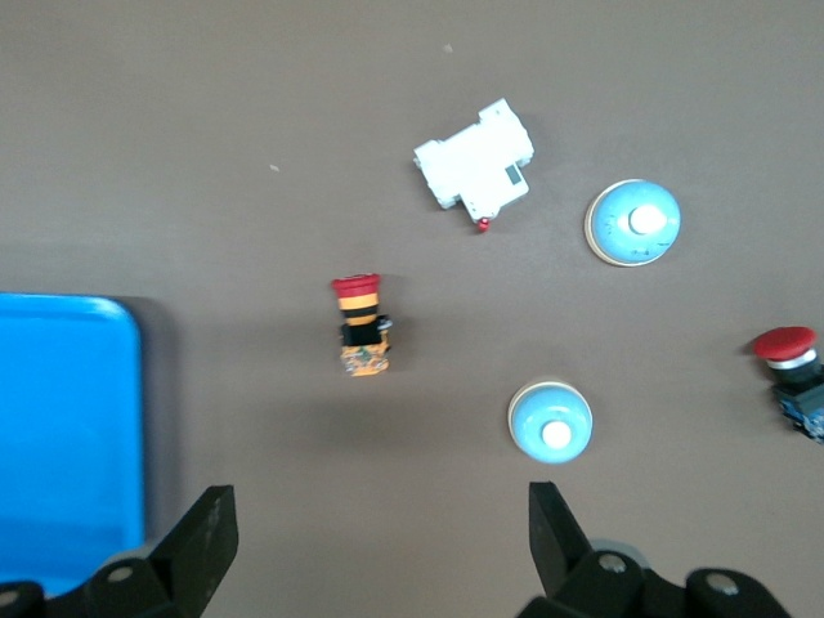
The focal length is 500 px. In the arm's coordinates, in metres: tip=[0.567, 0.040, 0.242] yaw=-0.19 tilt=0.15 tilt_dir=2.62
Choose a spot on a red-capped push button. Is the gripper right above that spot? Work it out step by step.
Red-capped push button: pixel (791, 341)
Where the gripper would land: (442, 364)
Error right in the picture ≈ 0.247 m
Error up in the picture ≈ 0.024 m
Picture right, in the arm's axes = (cos(yaw), sin(yaw)) = (cos(-0.19), sin(-0.19)) = (0.982, -0.189)
Picture up, in the arm's axes = (-sin(yaw), cos(yaw)) = (0.189, 0.982)
Move = error right * picture right + error up * picture up = 0.247 * (0.982, -0.189) + 0.024 * (0.189, 0.982) = (0.247, -0.023) m
Goal = tip + move = (0.567, 0.040) + (0.247, -0.023) = (0.814, 0.017) m
Distance to move = sqrt(0.247^2 + (-0.023)^2) = 0.248 m
Lined up (within 0.02 m)? 0.248 >= 0.02, so no
